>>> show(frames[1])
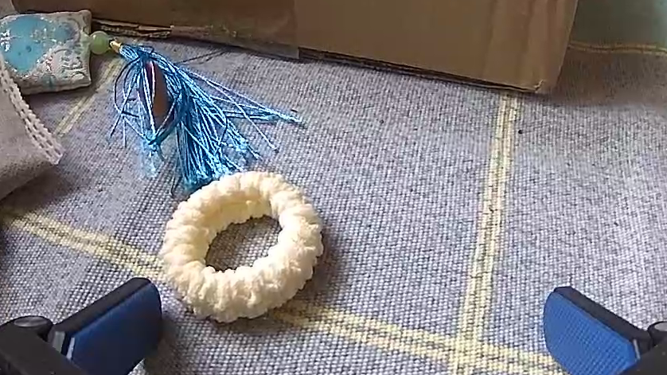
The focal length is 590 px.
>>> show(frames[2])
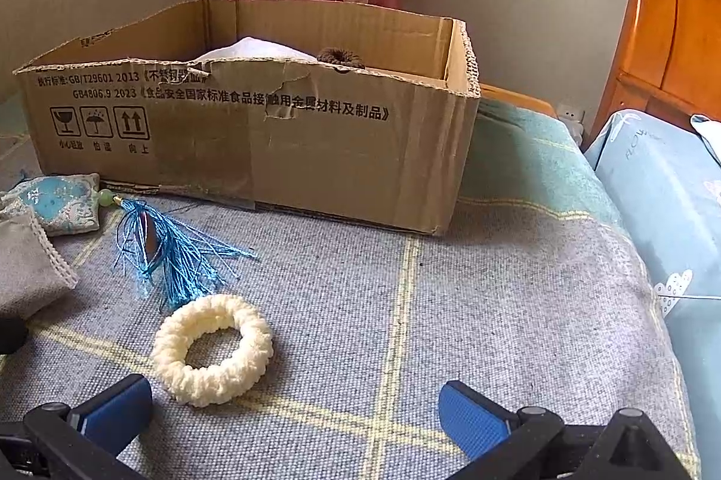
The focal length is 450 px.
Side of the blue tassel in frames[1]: left.
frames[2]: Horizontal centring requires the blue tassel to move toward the right.
